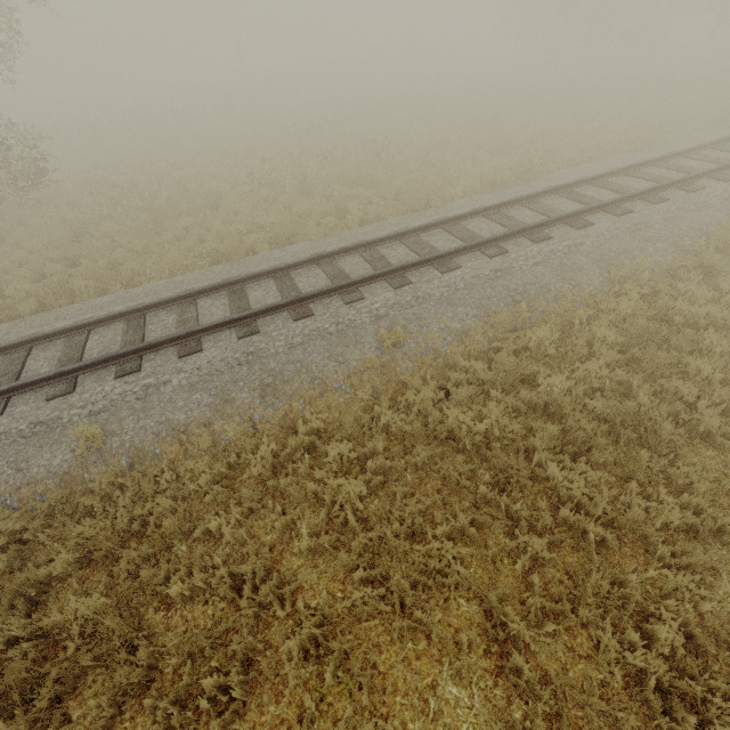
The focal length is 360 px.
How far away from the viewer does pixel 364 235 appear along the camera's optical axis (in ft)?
32.8

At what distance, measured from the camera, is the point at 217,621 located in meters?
4.14

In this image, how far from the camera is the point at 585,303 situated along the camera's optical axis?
7238 mm

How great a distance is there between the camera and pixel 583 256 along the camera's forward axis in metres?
7.98

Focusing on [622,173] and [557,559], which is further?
[622,173]

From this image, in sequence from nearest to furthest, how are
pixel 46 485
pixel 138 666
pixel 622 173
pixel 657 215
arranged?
pixel 138 666
pixel 46 485
pixel 657 215
pixel 622 173

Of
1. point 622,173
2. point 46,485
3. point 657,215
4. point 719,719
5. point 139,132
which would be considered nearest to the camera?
point 719,719

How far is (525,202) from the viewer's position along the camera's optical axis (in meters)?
9.89

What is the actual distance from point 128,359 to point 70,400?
1.08m

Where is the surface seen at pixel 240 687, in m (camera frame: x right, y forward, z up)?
(-1.20, 3.52, -3.10)

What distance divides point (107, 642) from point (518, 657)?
4.13 m

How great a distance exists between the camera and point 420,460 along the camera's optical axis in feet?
16.6

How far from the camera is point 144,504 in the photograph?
5.12 m

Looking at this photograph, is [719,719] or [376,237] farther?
[376,237]

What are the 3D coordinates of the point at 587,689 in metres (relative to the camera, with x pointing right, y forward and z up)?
(1.99, 3.26, -2.90)

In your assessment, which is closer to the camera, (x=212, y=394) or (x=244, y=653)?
(x=244, y=653)

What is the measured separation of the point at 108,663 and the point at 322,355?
4592 millimetres

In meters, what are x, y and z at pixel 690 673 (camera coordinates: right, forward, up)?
(2.90, 3.25, -2.75)

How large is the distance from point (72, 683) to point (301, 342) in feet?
16.8

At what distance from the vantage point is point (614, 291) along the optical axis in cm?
740

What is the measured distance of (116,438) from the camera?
5605mm

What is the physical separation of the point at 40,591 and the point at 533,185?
1432 cm
